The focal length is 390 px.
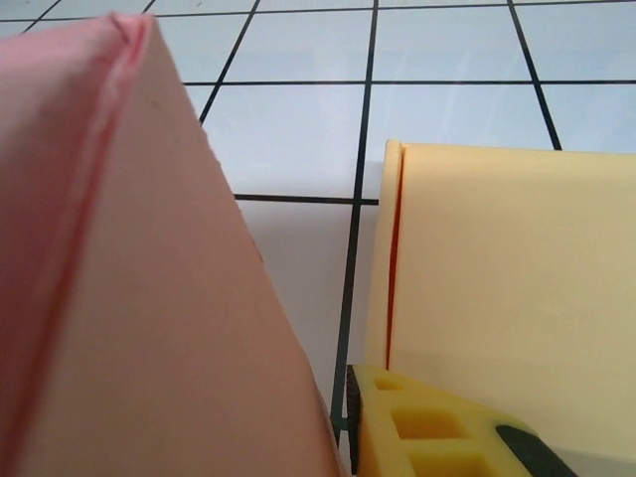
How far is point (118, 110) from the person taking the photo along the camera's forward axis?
0.048 m

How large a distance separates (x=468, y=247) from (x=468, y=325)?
25mm

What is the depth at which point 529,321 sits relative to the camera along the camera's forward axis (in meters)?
0.103

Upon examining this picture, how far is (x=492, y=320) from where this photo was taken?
0.343 feet

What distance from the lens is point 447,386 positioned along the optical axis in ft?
0.320

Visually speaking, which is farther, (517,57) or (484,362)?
(517,57)

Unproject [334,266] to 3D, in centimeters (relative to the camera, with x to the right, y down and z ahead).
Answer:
(0.7, 1.0, 17.0)

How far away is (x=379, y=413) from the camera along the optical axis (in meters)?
0.067

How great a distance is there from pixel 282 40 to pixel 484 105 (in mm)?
154

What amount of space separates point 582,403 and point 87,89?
0.115 m

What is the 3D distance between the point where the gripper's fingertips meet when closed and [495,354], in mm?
44

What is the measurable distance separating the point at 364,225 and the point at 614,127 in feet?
0.479

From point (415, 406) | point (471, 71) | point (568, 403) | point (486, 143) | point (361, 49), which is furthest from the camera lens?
point (361, 49)

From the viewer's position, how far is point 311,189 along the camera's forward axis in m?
0.198

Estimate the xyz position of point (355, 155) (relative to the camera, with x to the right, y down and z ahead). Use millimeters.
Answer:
(20, -46, 209)

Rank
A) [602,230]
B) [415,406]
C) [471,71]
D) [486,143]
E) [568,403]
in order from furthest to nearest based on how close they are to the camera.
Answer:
[471,71] > [486,143] > [602,230] > [568,403] > [415,406]

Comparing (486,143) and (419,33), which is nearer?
(486,143)

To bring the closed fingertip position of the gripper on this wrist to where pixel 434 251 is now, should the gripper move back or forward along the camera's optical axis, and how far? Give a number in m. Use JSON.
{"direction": "forward", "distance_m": 0.026}

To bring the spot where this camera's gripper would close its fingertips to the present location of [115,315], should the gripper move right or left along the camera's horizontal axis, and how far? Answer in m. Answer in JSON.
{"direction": "left", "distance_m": 0.023}

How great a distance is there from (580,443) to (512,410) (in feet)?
0.048

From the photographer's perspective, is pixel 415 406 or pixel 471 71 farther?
pixel 471 71

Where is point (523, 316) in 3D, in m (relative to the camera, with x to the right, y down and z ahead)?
(0.055, 0.020, 0.104)

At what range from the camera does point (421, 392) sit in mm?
76

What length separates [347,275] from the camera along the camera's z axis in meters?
0.167

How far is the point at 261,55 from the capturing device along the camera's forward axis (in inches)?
10.93

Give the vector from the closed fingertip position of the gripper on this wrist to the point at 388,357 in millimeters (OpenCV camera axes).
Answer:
(17, -4, 11)
